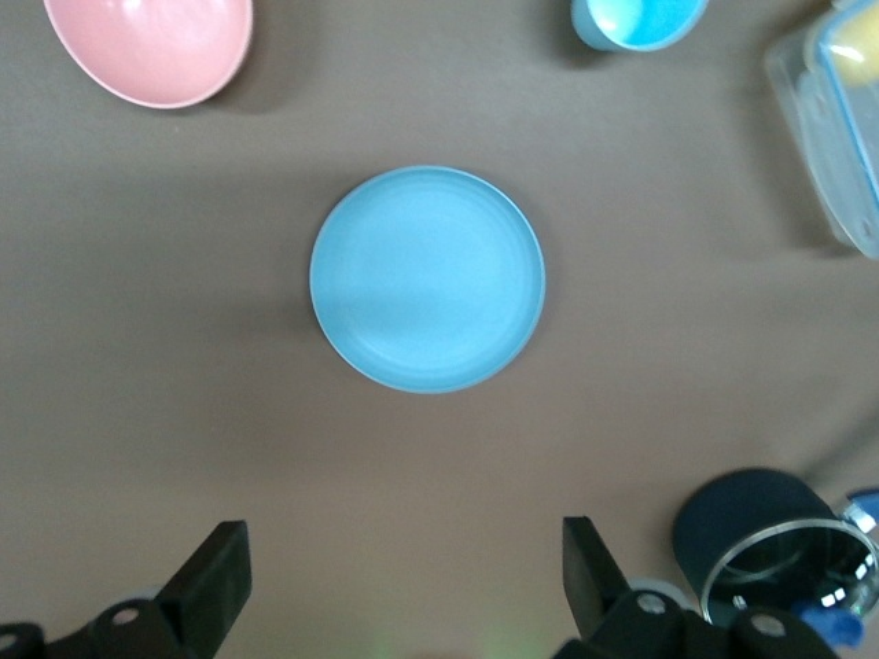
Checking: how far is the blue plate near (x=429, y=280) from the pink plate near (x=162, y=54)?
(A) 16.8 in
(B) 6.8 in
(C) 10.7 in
C
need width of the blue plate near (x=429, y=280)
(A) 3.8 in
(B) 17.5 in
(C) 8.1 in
C
